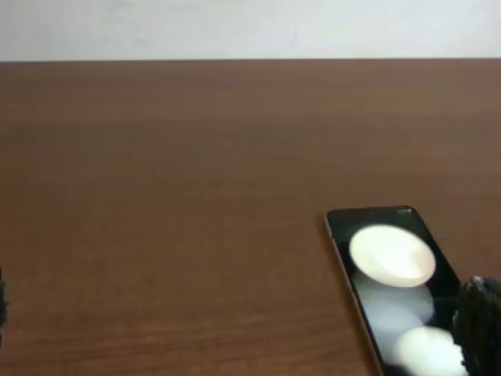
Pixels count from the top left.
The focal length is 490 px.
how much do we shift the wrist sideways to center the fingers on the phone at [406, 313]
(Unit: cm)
right: 9.8
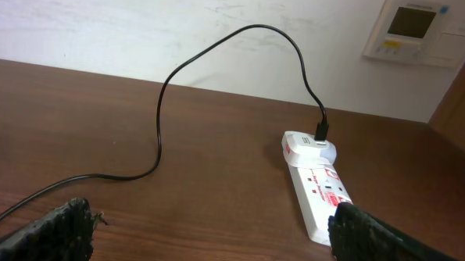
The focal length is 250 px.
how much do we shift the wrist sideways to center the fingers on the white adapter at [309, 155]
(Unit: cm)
right: 13.2
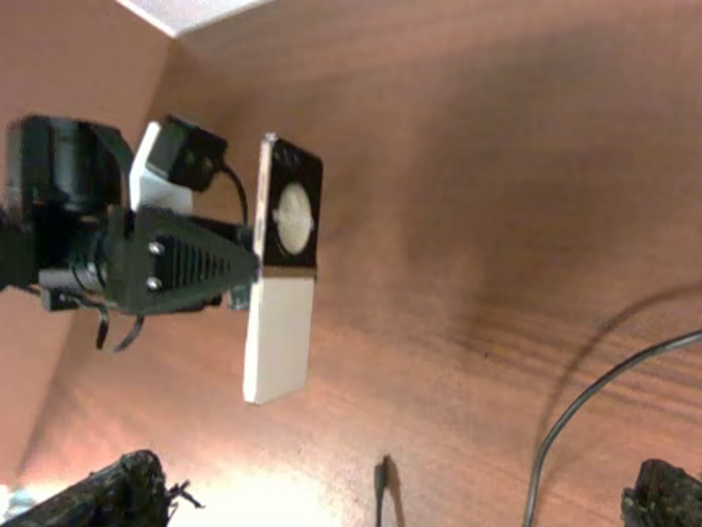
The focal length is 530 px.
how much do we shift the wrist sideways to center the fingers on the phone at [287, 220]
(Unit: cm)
left: 7.5
